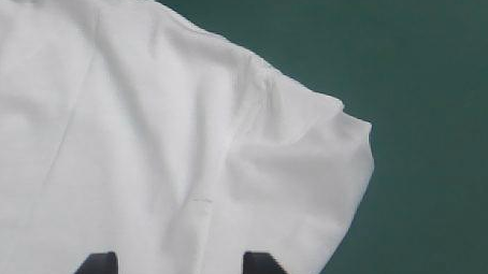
true width of the short sleeve: 86 mm
direct distance the short sleeve @ 298,168–the T-shirt @ 31,117: 182 mm
